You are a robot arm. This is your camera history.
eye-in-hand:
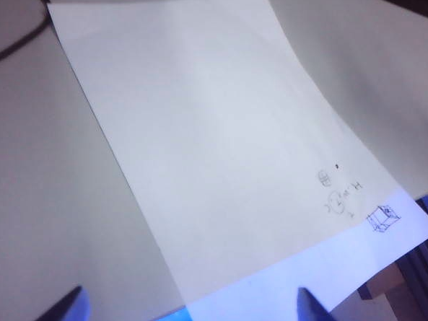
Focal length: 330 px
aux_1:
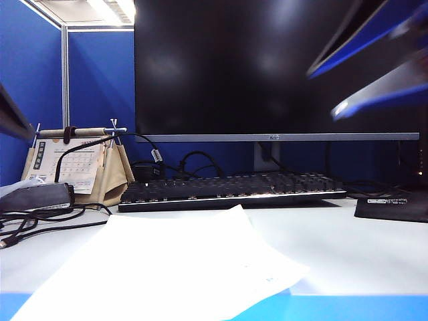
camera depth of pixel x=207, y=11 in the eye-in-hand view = 31.2 cm.
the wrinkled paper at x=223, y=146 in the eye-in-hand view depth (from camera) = 25.5 cm.
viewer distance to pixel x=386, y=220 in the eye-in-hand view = 27.3 cm.
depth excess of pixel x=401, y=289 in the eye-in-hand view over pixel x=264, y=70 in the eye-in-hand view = 77.2 cm.
